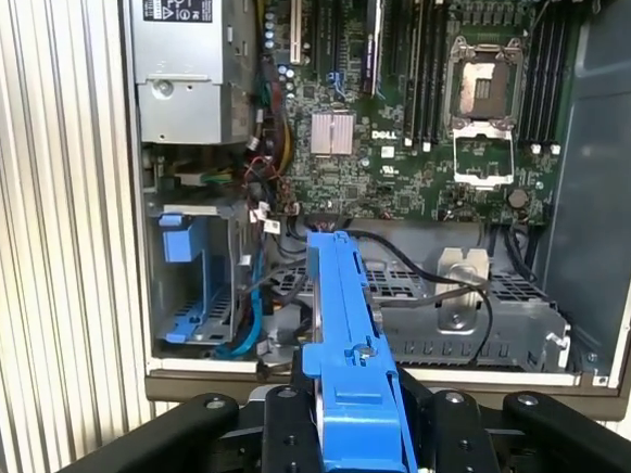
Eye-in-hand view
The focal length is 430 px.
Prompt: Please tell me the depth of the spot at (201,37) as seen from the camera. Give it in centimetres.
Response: 31.5 cm.

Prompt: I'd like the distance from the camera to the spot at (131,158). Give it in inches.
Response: 13.4 in.

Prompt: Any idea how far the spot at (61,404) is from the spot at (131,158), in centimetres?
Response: 45.2 cm.

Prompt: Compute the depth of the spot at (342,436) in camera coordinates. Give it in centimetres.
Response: 10.0 cm.

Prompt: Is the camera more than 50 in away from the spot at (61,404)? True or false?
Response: False.

